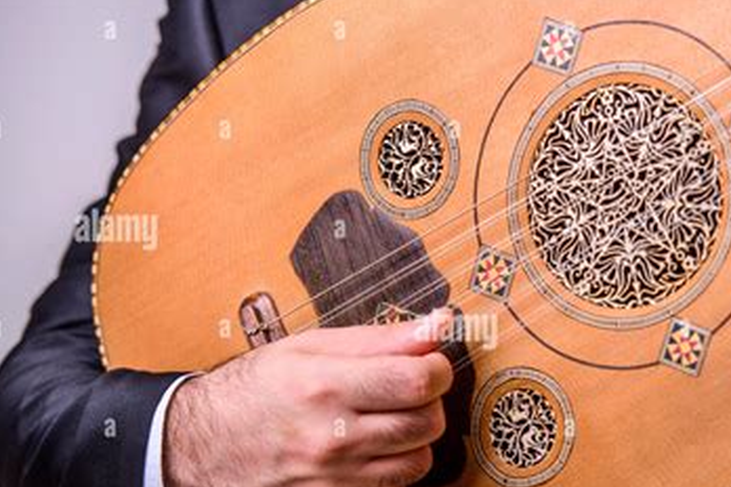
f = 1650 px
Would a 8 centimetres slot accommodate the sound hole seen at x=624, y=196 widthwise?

no

